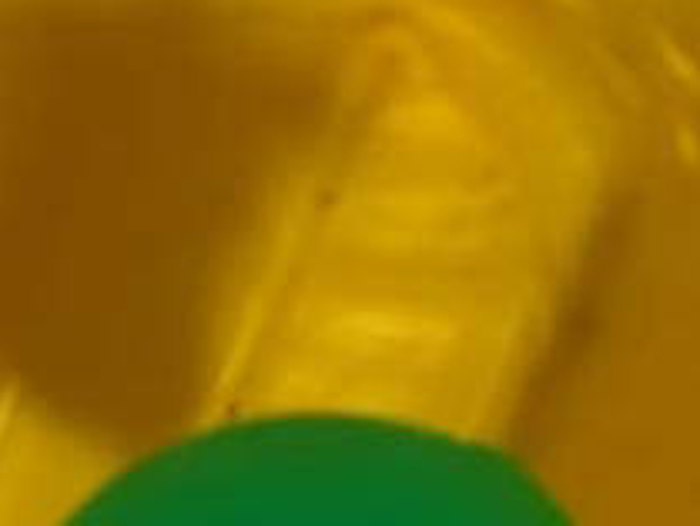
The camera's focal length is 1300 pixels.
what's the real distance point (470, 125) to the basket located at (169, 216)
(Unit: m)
Approx. 0.063m.
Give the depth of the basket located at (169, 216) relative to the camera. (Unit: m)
Approx. 0.254m.
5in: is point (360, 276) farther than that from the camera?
Yes.
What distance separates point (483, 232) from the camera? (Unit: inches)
Approx. 10.4in.
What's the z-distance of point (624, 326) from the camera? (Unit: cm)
Approx. 25.7cm.
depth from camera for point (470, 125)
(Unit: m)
Approx. 0.261m.
